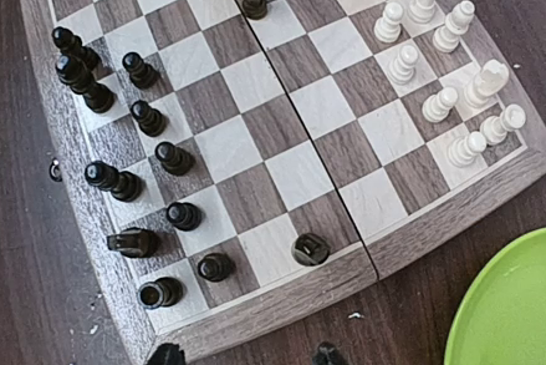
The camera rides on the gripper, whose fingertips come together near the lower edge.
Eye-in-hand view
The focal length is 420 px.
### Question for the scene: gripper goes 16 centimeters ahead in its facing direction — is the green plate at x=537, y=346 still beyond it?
Nope

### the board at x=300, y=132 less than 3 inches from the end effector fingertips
Nope

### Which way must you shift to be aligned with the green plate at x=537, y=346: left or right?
Right

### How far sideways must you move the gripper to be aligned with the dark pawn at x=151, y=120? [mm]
Left 50 millimeters

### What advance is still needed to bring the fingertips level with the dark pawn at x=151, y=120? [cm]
15.0 centimeters

